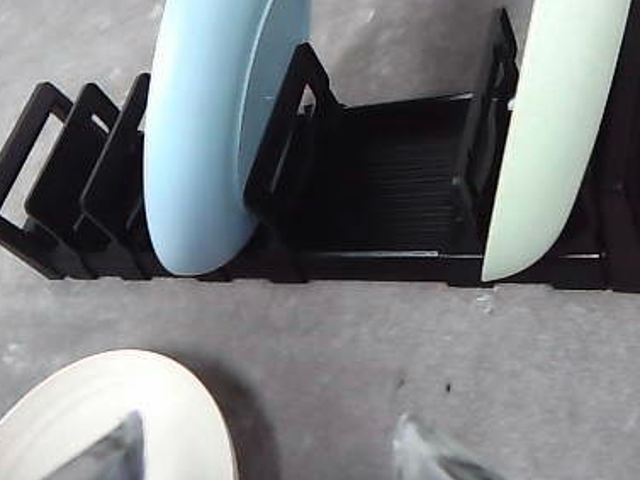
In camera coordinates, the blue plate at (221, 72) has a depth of 0.313m.
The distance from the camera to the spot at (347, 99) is 0.504m.
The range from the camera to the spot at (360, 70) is 0.514m.
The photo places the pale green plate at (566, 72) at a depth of 0.235m.
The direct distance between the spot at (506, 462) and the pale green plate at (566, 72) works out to 0.174m.
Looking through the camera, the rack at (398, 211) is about 0.429m away.
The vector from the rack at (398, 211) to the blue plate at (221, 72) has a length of 0.152m.
